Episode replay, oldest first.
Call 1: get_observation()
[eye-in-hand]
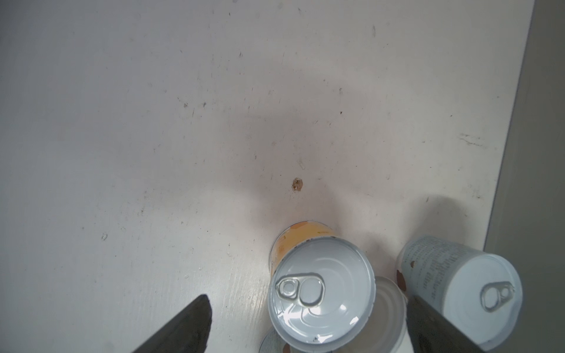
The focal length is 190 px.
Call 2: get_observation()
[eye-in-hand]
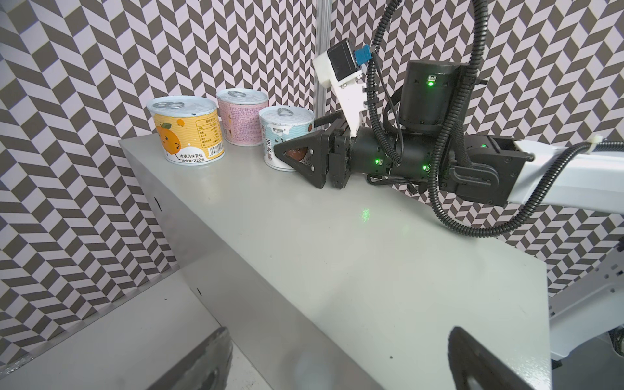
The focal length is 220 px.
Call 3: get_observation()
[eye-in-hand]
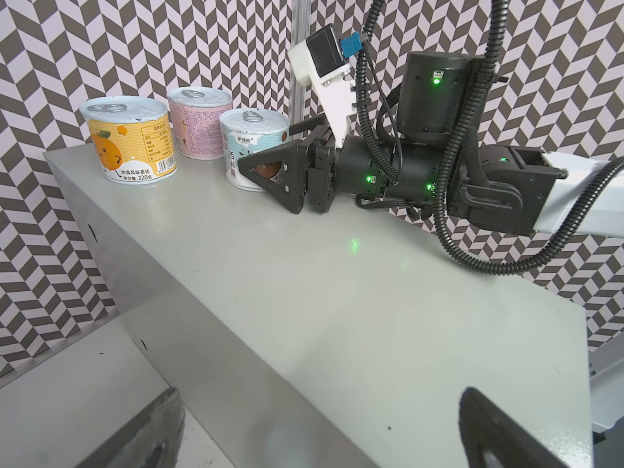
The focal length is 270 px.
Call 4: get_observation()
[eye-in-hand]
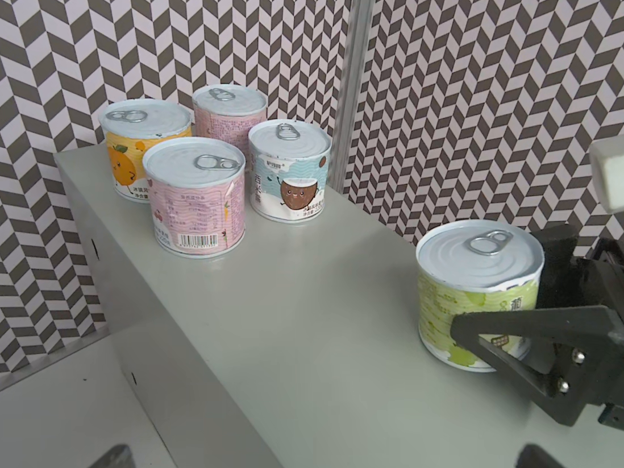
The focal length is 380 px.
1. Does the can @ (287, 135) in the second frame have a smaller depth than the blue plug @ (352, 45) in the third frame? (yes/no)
no
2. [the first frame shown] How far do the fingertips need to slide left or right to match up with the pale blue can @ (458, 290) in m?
right by 0.12m
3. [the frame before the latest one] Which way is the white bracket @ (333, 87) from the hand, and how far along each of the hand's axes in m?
right by 0.02m / up by 0.09m / forward by 0.23m
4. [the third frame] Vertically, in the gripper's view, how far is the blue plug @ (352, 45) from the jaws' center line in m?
up by 0.12m
